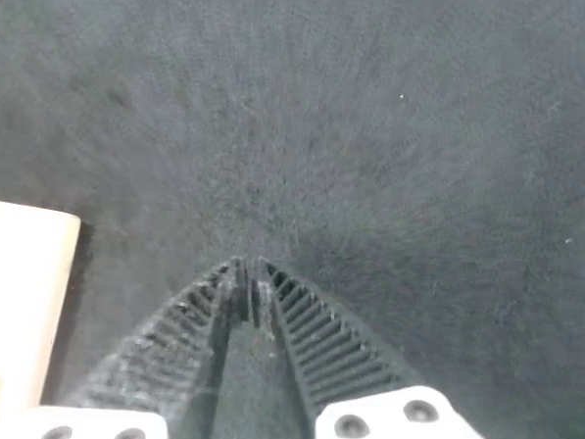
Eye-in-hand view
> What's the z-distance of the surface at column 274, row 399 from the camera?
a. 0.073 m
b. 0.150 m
b.
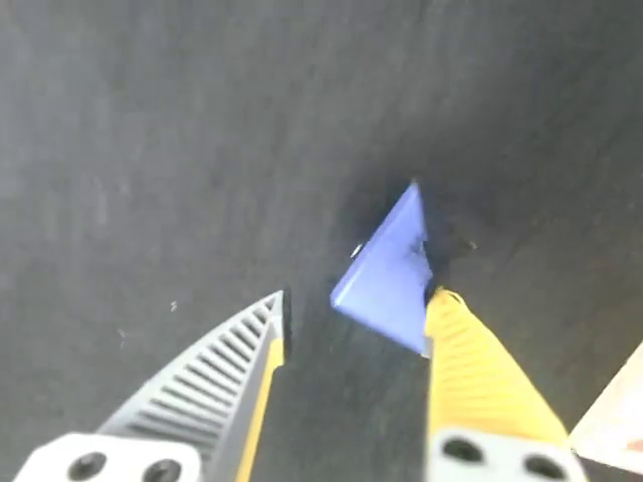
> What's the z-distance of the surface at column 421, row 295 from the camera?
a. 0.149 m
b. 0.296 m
a.
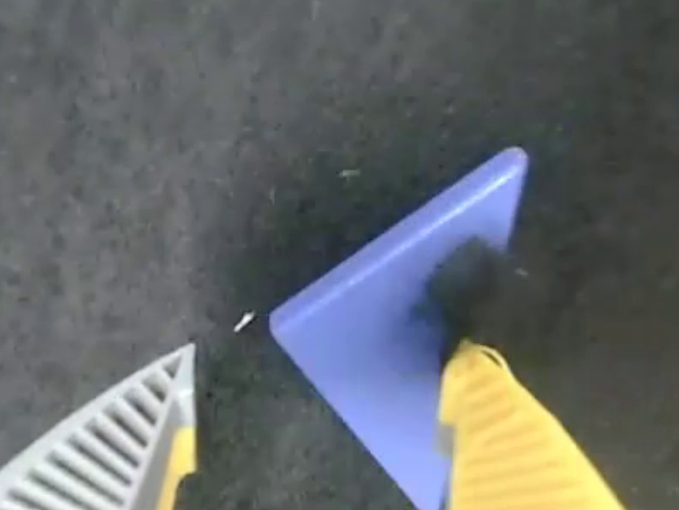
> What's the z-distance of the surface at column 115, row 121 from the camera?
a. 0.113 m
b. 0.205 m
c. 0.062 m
a.
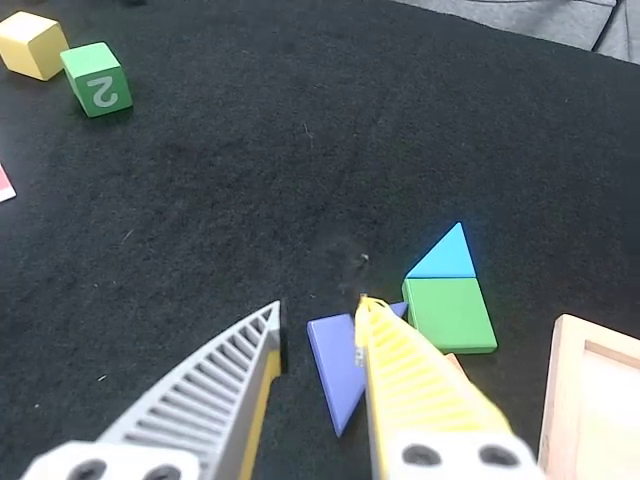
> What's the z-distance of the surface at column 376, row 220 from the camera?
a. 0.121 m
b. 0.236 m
b.
